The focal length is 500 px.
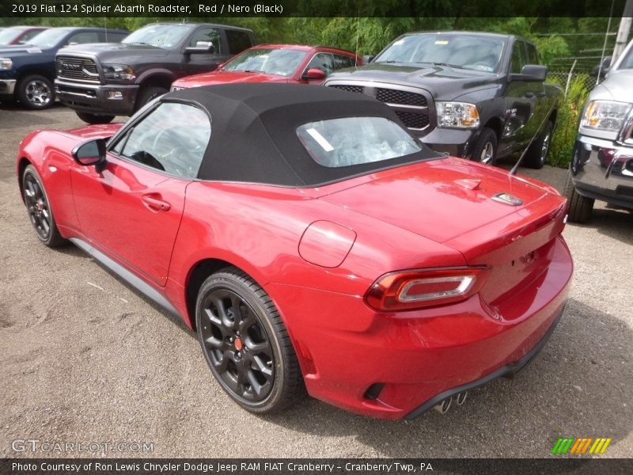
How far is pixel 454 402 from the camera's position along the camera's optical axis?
6.95ft

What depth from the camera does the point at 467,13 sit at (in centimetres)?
1244

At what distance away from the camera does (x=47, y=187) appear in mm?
3807

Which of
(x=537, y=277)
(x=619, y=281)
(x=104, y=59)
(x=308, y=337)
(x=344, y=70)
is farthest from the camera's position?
(x=104, y=59)

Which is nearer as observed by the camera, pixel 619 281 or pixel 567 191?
pixel 619 281

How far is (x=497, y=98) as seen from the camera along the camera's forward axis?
567 centimetres

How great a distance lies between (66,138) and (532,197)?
3.28 m

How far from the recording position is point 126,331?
3.10m

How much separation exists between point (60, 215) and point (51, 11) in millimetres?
26850

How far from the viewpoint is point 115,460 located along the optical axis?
2.18m

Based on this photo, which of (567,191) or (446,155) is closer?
(446,155)

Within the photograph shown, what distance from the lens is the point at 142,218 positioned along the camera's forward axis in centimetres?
281

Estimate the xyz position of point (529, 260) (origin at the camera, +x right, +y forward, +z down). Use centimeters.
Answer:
(100, 233, 11)

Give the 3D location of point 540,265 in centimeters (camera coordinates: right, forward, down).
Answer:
(111, 246, 14)

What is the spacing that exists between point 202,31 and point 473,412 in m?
9.10

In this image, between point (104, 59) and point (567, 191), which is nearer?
point (567, 191)

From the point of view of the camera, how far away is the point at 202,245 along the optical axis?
2.39 m

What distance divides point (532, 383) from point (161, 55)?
8.38 metres

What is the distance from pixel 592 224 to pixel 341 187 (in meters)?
4.12

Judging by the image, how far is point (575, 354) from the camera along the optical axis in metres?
2.97

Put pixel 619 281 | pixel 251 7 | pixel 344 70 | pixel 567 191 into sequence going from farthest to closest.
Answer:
pixel 251 7
pixel 344 70
pixel 567 191
pixel 619 281

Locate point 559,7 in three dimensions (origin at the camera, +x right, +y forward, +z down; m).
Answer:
(9.22, 18.91, -8.71)

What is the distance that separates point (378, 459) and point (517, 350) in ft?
2.55
